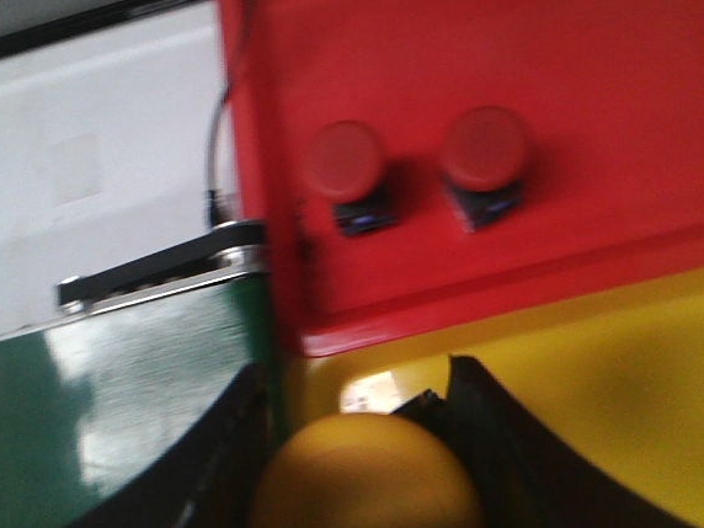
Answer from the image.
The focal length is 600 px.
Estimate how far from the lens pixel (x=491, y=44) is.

About 13.8 in

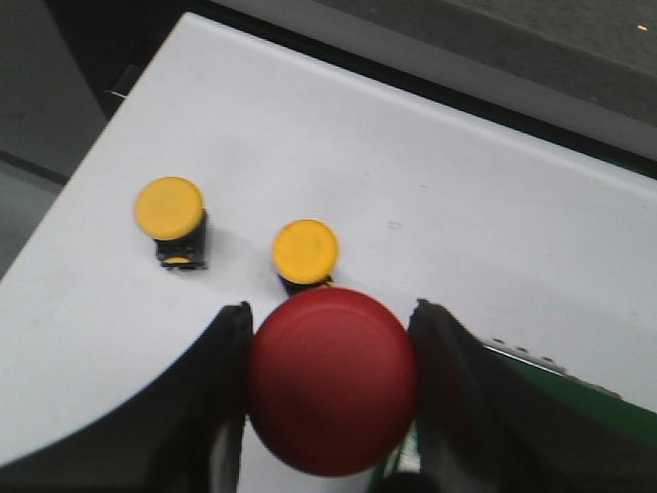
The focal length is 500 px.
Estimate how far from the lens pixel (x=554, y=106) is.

About 15.1 in

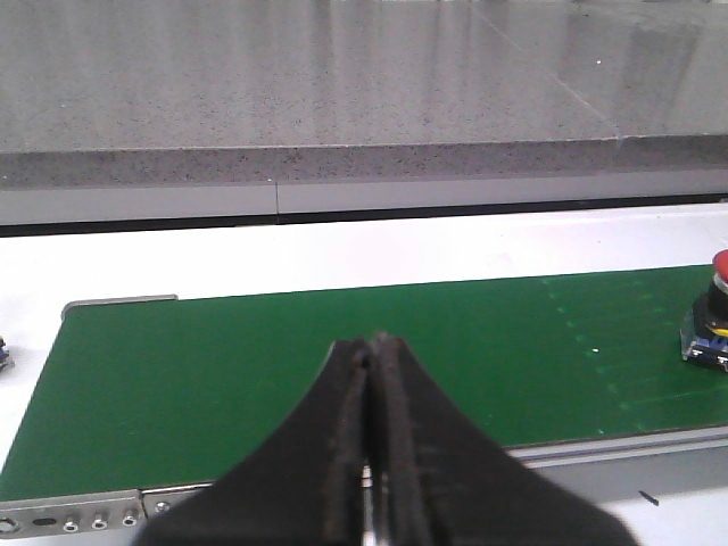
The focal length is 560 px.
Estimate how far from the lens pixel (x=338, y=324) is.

About 15.7 in

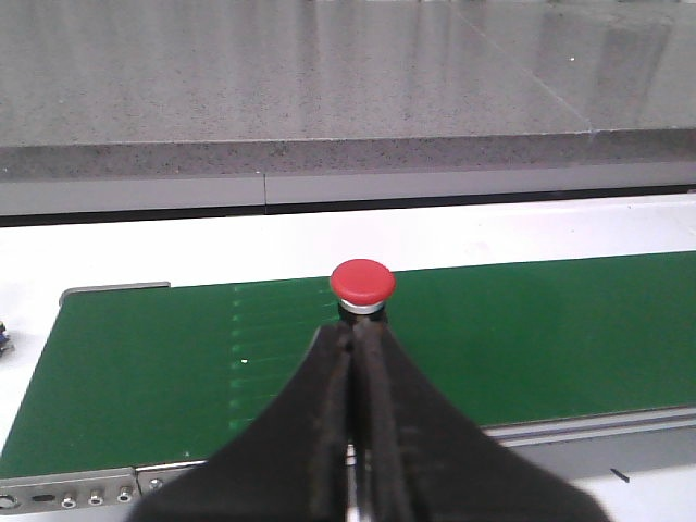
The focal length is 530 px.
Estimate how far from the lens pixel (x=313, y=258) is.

About 21.9 in

